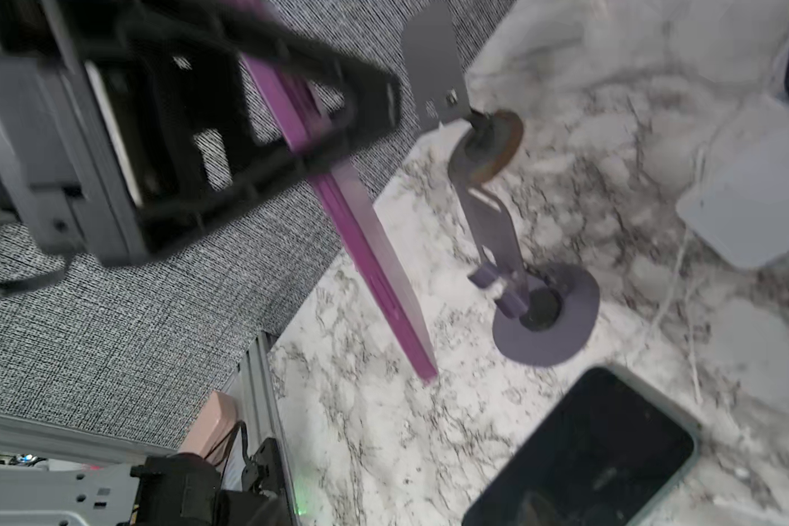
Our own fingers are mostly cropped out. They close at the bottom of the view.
Would you say the phone @ (x=610, y=449) is left or right of the gripper?
(1) right
(2) left
Answer: (1)
How far must the jaws travel forward to reach the level of the phone @ (x=610, y=449)?
(1) 97 mm
(2) 144 mm
Answer: (1)
